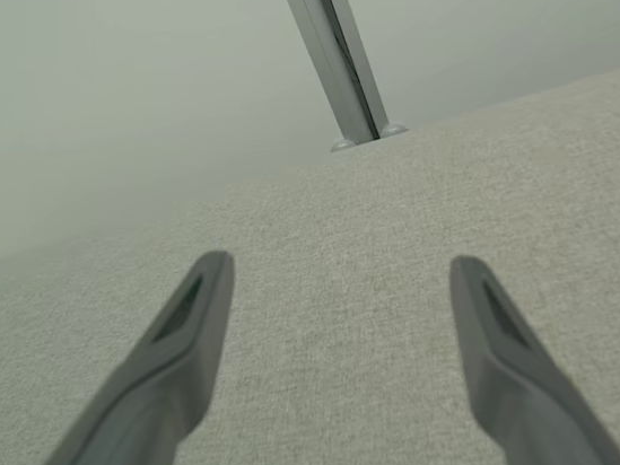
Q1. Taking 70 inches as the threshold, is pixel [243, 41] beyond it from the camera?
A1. no

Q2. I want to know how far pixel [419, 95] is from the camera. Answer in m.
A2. 0.69 metres

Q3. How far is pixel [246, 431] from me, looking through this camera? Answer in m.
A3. 0.23 metres

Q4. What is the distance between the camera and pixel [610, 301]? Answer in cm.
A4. 21 centimetres

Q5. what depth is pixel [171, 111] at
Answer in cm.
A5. 74 centimetres

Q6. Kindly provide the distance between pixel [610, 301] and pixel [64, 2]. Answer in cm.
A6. 70 centimetres

